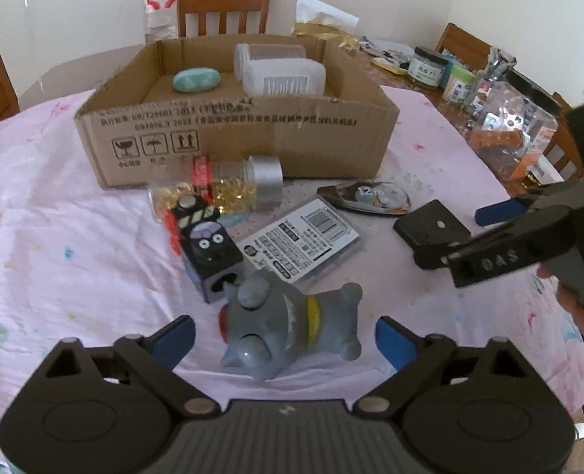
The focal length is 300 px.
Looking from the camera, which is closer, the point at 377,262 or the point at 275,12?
the point at 377,262

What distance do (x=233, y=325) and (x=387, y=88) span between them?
0.466 metres

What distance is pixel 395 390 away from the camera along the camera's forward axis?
0.064 metres

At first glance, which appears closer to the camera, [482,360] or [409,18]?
[482,360]

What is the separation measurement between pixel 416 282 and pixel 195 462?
0.196 metres

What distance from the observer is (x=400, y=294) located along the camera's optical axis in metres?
0.194

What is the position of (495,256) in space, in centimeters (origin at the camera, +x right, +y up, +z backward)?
(10.8, -0.9, -13.0)

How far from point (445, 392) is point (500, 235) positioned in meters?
0.120

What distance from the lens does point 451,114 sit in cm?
43.2

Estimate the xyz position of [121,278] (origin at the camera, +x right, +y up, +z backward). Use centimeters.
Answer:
(-11.3, -2.7, -17.2)

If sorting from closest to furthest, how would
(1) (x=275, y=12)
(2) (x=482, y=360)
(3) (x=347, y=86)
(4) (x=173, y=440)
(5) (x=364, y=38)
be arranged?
1. (4) (x=173, y=440)
2. (2) (x=482, y=360)
3. (3) (x=347, y=86)
4. (1) (x=275, y=12)
5. (5) (x=364, y=38)

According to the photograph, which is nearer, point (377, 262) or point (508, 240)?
point (508, 240)

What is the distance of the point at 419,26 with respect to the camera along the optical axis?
44.34 inches

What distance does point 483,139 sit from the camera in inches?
13.61

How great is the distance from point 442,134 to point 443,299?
276 millimetres

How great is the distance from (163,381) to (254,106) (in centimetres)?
17.6

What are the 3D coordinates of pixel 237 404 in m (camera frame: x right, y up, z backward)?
(-0.012, -0.037, -0.058)

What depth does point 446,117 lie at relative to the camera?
415 millimetres

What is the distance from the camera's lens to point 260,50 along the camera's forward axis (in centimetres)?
32.1

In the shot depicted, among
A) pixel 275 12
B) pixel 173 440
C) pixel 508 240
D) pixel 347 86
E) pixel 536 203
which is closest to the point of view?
pixel 173 440

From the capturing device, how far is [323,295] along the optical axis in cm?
13.7

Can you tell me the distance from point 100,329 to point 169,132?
14.1 centimetres

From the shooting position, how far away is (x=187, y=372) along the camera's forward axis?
14.3 centimetres
